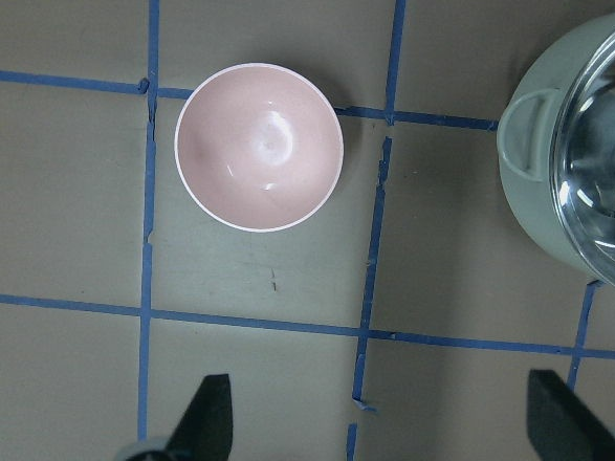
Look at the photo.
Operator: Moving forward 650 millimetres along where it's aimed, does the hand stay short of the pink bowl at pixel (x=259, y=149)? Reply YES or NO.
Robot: NO
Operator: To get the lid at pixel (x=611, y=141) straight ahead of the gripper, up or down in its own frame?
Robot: Shift up.
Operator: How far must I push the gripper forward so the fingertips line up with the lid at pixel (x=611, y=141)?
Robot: I'd say 11.8 inches.
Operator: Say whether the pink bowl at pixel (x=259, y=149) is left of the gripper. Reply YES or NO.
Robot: YES
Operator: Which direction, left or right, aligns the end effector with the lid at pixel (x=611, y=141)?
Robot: Right, judging by the image.
